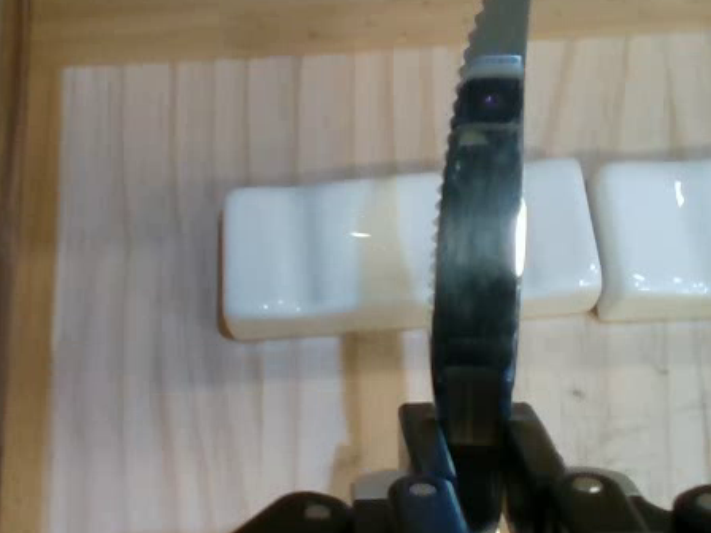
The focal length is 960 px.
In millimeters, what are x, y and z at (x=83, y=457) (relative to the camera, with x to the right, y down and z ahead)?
(-80, 56, 276)

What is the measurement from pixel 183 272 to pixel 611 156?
0.135 meters

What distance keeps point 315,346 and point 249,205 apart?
0.151 ft

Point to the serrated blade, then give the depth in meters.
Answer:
(484, 222), 0.158 meters

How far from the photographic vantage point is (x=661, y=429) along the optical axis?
27.7 cm

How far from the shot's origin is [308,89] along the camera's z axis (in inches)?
12.12

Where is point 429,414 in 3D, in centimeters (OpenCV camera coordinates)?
(1.3, 2.7, 17.5)

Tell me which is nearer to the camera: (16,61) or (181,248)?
(16,61)

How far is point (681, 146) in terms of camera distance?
0.979 feet

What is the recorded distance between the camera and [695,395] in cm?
27.9

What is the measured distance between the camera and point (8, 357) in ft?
0.615

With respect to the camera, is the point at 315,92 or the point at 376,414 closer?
the point at 376,414

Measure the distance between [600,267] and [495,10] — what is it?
12.7 cm

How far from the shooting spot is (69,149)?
30.5 centimetres

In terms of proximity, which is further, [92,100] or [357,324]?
[92,100]

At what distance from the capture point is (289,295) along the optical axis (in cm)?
26.8

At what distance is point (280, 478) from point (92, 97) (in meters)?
0.137

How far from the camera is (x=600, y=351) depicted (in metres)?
0.283
